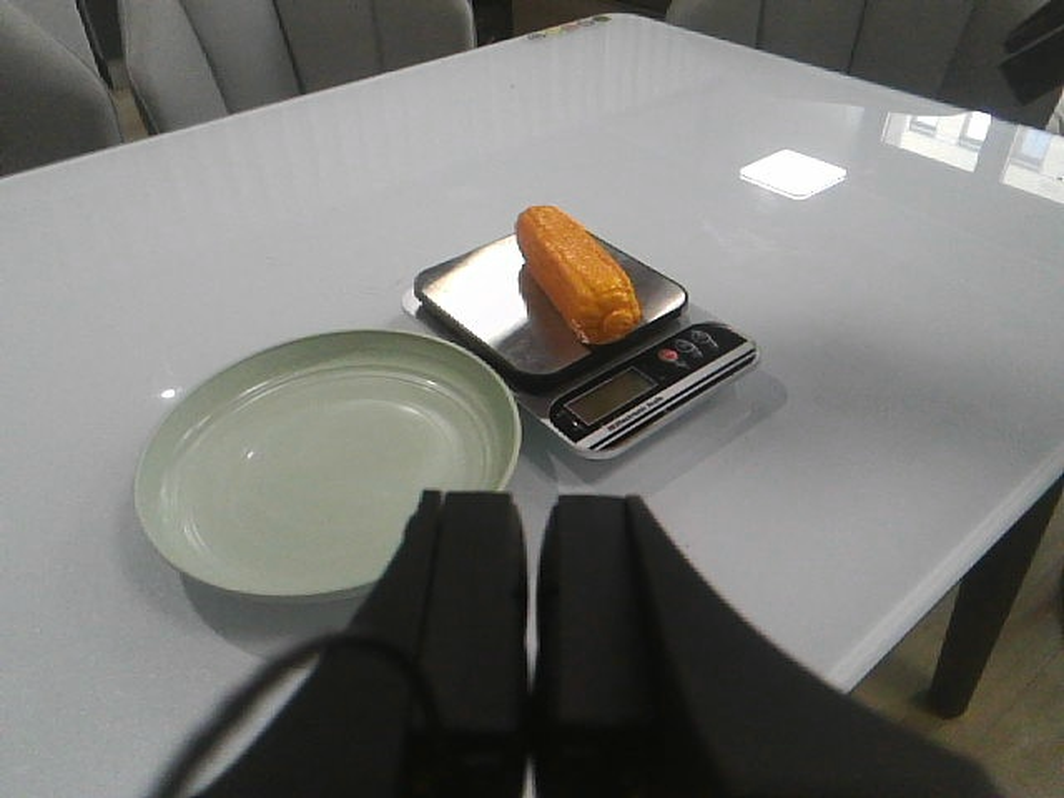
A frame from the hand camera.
Question: Horizontally in the photo, is the path from the plate located at (278, 486) to the scale located at (604, 398) to the right or to the left?
Answer: right

Question: Against the plate located at (278, 486), is the corn positioned right or left in this shot?
Answer: right

Question: Does the corn measure narrower than 0.03 m?
Answer: no

Question: To get the plate located at (278, 486) onto the corn, is the required image direction down or up?
Answer: up

